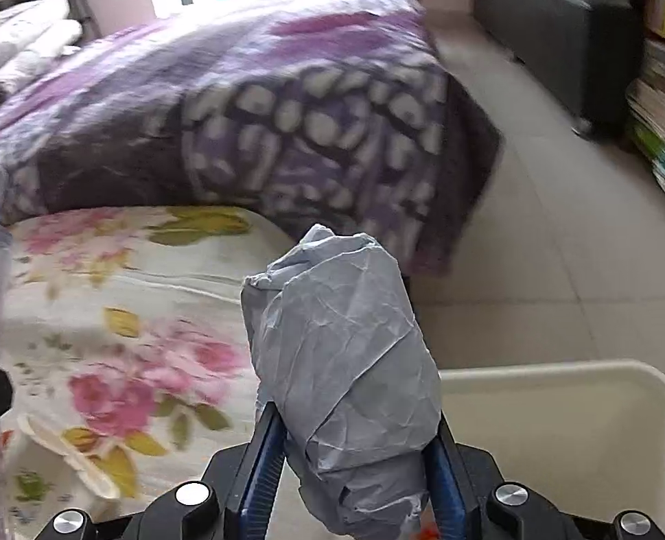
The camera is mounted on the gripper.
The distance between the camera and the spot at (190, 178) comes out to 46 cm.
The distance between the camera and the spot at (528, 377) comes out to 23 cm.
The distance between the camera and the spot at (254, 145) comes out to 44 cm.
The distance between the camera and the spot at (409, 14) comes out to 65 cm.
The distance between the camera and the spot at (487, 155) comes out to 45 cm.
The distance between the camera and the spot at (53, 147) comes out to 48 cm.
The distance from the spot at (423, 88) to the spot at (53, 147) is 48 cm.
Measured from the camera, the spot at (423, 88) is 41 cm away.
